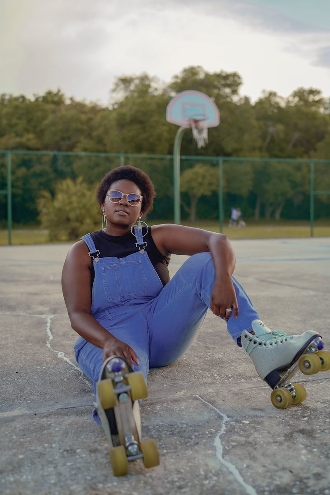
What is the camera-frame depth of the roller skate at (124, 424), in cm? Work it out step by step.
Opposite edges: (107, 358), (127, 473)
Real size across the view ≈ 38.5 cm
Size in the image = sqrt((127 - 107)^2 + (473 - 358)^2) = 117 px
Focal length ≈ 510 px
Depth = focal length * real size / size in the image = 510 * 38.5 / 117 = 167.8 cm
